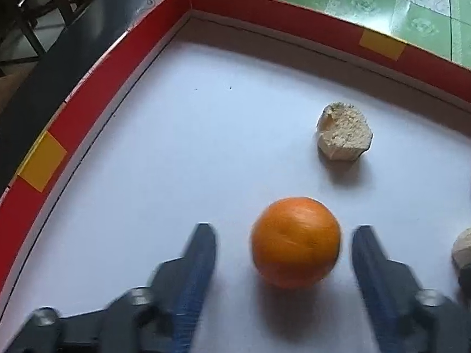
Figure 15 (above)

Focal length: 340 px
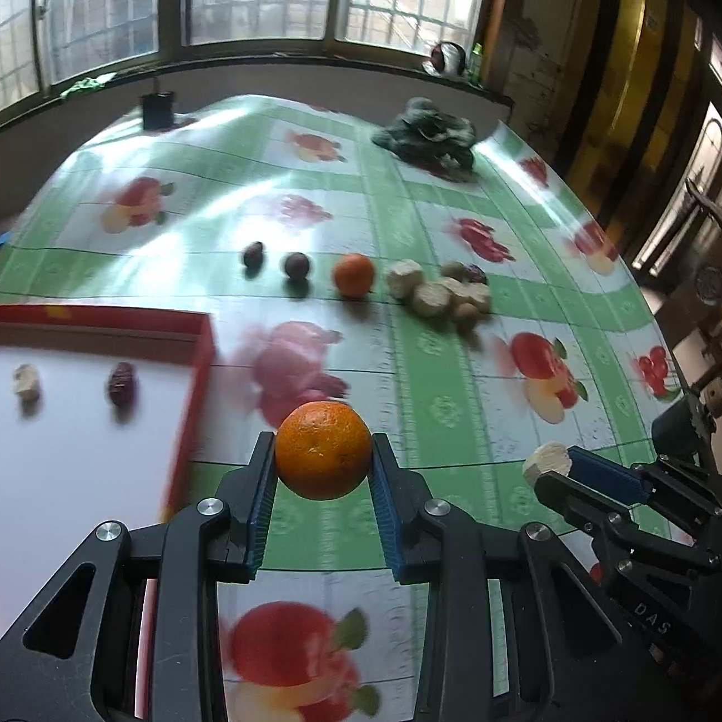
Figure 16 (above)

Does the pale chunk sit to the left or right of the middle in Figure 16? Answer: Left.
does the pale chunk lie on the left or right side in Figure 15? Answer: Right.
